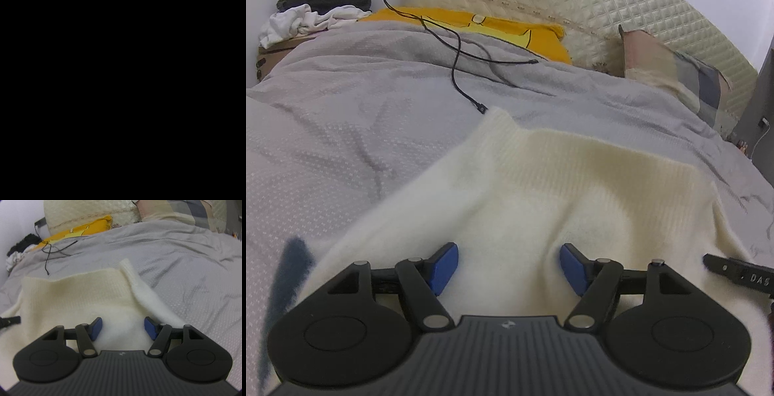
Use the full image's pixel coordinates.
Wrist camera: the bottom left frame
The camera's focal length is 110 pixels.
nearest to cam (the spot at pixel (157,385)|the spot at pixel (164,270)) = the spot at pixel (157,385)
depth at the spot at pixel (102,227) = 0.588 m
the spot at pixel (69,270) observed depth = 0.349 m
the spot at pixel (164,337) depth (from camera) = 0.069 m
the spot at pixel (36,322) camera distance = 0.128 m
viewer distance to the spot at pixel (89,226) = 0.616 m
